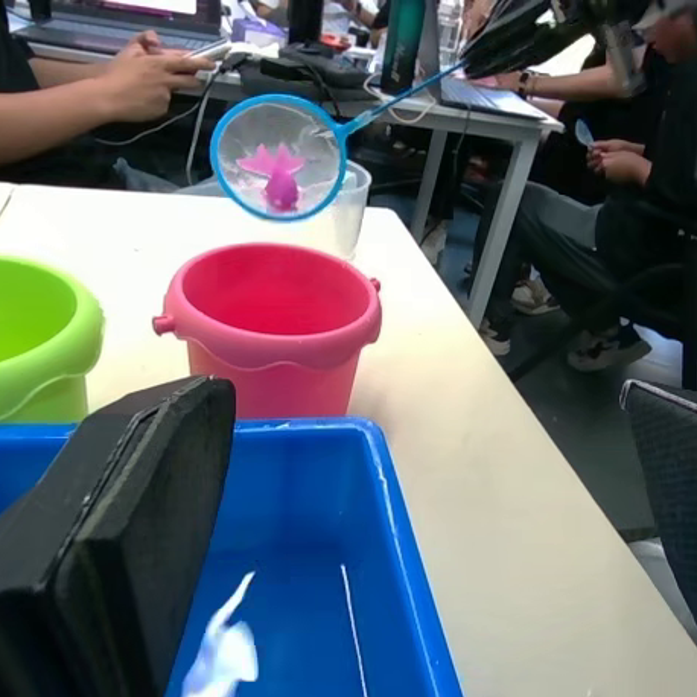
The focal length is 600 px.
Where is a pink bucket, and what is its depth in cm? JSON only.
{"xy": [276, 318], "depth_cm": 33.3}
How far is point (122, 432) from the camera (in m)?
0.066
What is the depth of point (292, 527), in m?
0.246
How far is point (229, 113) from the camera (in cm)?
30.2
